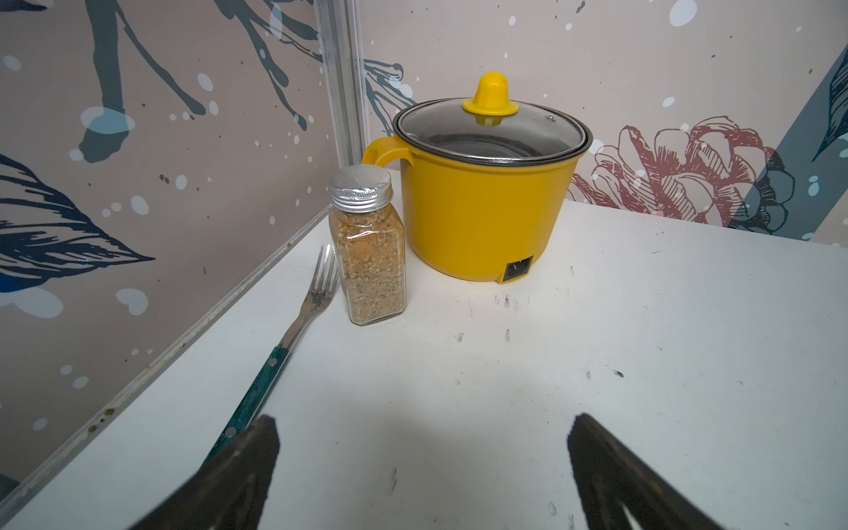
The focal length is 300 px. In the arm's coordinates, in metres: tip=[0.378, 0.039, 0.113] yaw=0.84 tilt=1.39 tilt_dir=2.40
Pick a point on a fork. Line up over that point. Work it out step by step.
Fork: at (294, 330)
Spot straight below the gripper: (416, 525)
Error right in the picture ~ -0.103 m
Error up in the picture ~ 0.117 m
Picture right, in the arm's axes = (cos(yaw), sin(yaw)) = (cos(0.84), sin(0.84)) = (0.667, 0.745)
Picture up, in the arm's axes = (-sin(yaw), cos(yaw)) = (-0.745, 0.667)
Move = error right * picture right + error up * picture up = -0.103 * (0.667, 0.745) + 0.117 * (-0.745, 0.667) = (-0.156, 0.001) m
Goal = tip + move = (0.378, 0.039) + (-0.156, 0.001) = (0.222, 0.040) m
Distance to move = sqrt((-0.156)**2 + 0.001**2) = 0.156 m
Lined up to begin with (within 0.02 m)? 0.156 >= 0.02, so no
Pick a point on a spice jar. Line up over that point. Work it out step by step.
Spice jar: at (369, 248)
Spot straight below the gripper: (416, 525)
Error right in the picture ~ -0.036 m
Error up in the picture ~ 0.122 m
Picture right, in the arm's axes = (cos(yaw), sin(yaw)) = (cos(0.84), sin(0.84)) = (0.667, 0.745)
Picture up, in the arm's axes = (-sin(yaw), cos(yaw)) = (-0.745, 0.667)
Move = error right * picture right + error up * picture up = -0.036 * (0.667, 0.745) + 0.122 * (-0.745, 0.667) = (-0.115, 0.055) m
Goal = tip + move = (0.378, 0.039) + (-0.115, 0.055) = (0.263, 0.094) m
Distance to move = sqrt((-0.115)**2 + 0.055**2) = 0.127 m
Lined up to begin with (within 0.02 m)? 0.127 >= 0.02, so no
